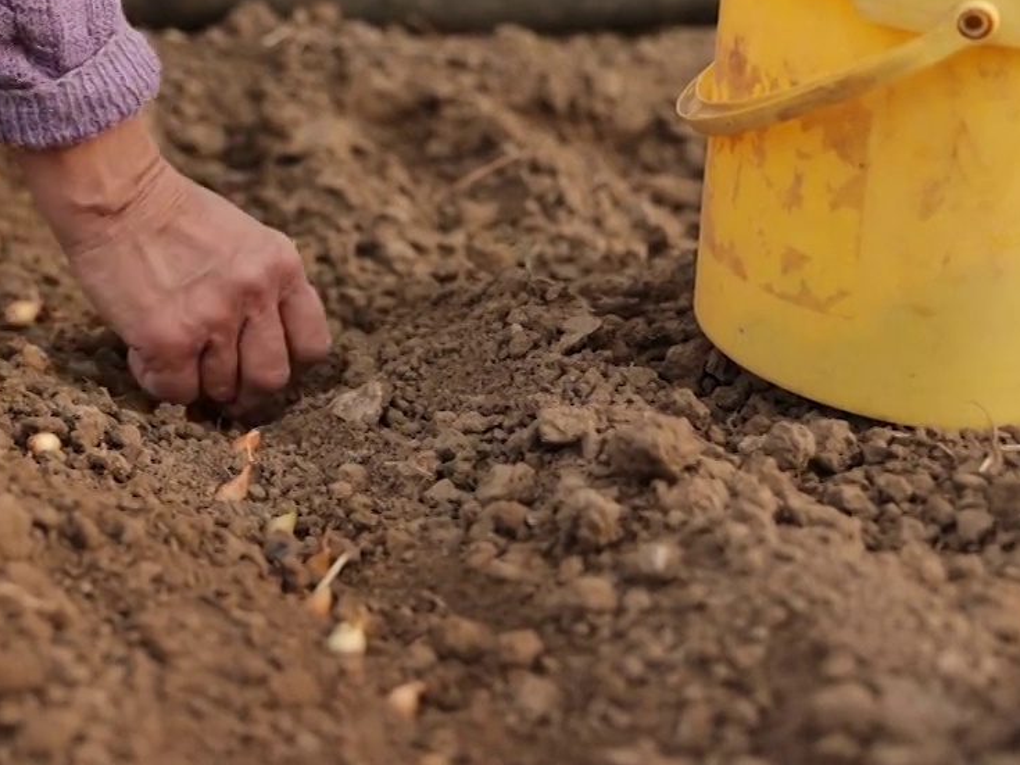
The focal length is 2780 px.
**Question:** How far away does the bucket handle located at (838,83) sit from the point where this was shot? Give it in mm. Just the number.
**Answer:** 1079

